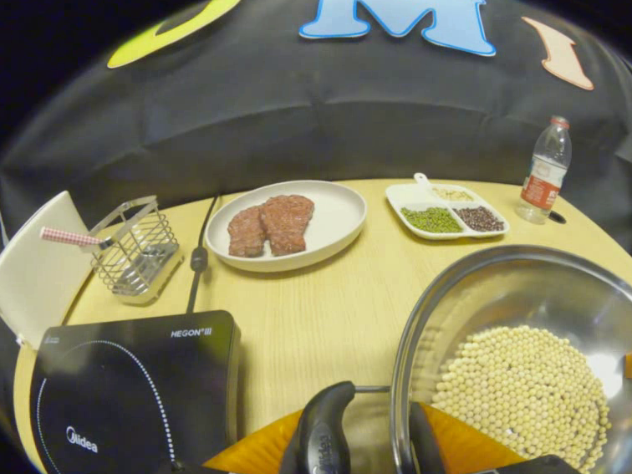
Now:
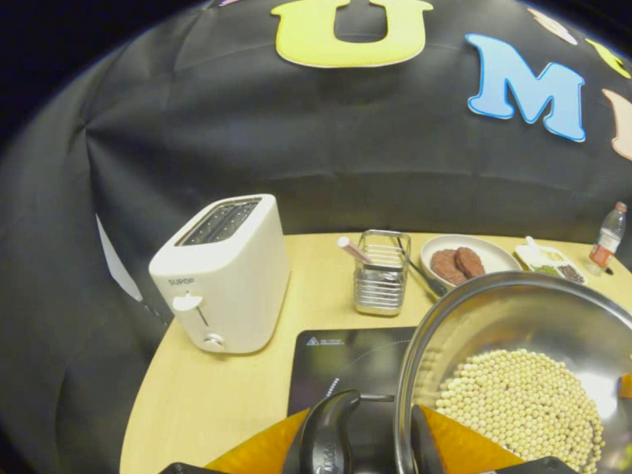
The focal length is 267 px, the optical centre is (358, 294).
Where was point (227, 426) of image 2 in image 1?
hidden
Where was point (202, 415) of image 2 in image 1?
hidden
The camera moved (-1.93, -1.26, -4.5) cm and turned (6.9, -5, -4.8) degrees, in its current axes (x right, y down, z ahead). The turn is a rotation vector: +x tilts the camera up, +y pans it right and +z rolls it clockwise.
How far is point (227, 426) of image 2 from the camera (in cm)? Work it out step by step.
Same point in image 1: hidden, so can't triangulate
Depth by eye ≈ 26.0 cm
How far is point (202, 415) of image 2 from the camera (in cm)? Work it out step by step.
Same point in image 1: hidden, so can't triangulate
Depth by eye ≈ 26.3 cm
